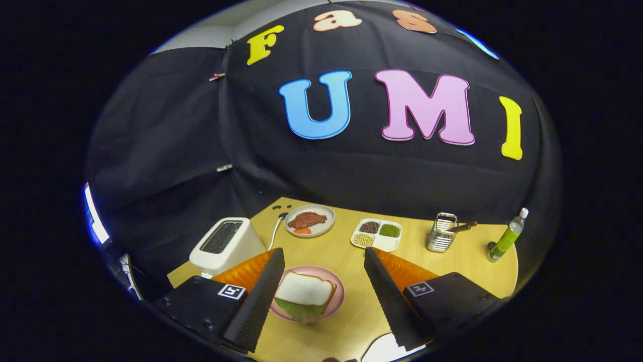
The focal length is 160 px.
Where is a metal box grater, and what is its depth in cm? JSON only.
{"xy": [441, 234], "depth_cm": 36.3}
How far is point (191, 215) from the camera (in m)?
0.74
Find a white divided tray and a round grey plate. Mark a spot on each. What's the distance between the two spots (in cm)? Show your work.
White divided tray: pixel (389, 245), depth ≈ 45.2 cm
Round grey plate: pixel (317, 229), depth ≈ 60.6 cm
Gap across the image ≈ 22.8 cm
Depth gap = 60.6 − 45.2 = 15.4 cm
Straight-line distance = √(gap across the image² + depth gap²) = √(22.8² + 15.4²) = 27.5 cm
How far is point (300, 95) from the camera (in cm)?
57.6
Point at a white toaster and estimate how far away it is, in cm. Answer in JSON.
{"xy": [226, 246], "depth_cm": 31.6}
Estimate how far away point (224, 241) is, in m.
0.34
